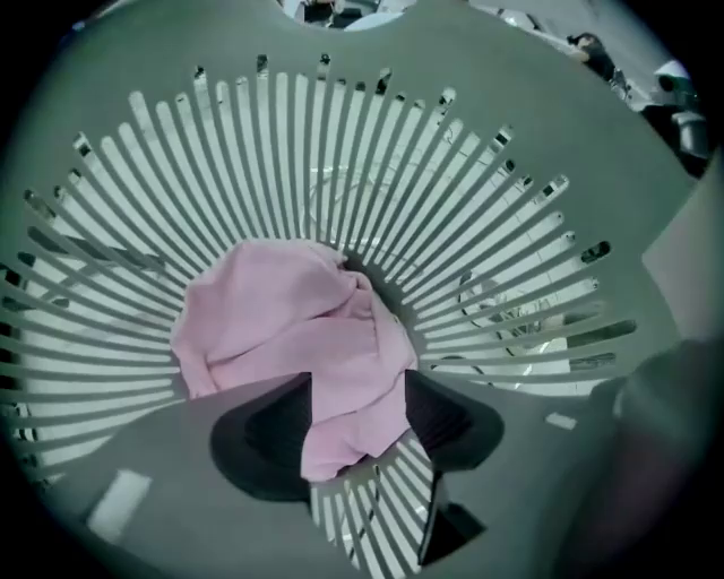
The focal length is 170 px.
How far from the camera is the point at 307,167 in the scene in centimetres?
13.0

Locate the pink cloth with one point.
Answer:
(295, 329)

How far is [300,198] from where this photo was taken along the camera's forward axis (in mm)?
298

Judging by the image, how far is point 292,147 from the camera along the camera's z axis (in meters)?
0.110
